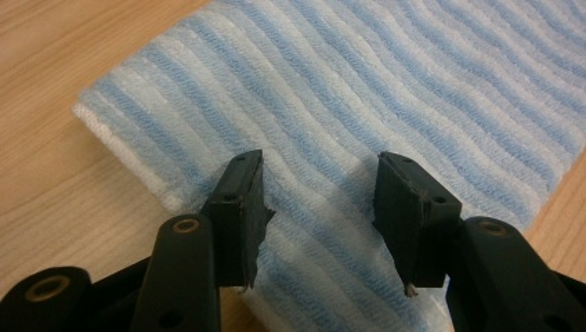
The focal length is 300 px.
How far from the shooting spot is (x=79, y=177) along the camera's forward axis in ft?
0.376

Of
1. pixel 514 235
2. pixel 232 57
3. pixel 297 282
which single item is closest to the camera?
pixel 514 235

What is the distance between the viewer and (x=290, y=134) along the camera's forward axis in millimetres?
105

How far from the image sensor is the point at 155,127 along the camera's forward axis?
0.099 metres

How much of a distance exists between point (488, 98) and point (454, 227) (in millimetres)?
86

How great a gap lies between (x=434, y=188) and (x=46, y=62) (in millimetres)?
157

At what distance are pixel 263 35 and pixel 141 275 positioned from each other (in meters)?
0.094

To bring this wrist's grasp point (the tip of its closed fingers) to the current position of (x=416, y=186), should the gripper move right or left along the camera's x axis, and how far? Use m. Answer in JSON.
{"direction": "right", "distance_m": 0.022}

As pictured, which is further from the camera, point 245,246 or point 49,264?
point 49,264

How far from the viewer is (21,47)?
0.415ft

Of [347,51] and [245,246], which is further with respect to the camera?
[347,51]

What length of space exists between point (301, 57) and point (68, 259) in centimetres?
11.4

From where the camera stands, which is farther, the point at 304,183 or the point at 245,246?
the point at 304,183

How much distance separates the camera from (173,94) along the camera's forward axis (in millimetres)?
103

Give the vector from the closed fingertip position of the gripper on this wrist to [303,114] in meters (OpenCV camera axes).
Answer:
(-0.006, -0.025, -0.003)

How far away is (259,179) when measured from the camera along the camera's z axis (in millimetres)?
88

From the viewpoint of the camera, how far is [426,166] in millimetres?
109

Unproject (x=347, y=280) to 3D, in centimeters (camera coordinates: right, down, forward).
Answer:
(1.7, 3.5, 9.0)

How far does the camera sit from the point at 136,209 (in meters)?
0.113

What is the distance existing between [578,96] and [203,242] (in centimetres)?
17.1

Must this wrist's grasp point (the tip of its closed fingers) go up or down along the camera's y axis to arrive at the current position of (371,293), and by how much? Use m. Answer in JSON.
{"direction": "down", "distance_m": 0.032}

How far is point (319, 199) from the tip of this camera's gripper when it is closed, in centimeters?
1.5

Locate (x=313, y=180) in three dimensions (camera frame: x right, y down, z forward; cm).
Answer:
(0.7, 0.5, 10.1)

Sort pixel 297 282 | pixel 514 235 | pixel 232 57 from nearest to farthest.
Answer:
pixel 514 235 → pixel 297 282 → pixel 232 57

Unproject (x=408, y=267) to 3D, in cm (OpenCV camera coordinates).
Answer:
(3.0, 2.6, 7.6)

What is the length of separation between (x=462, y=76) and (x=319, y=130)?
0.076 metres

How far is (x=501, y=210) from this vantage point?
0.348 ft
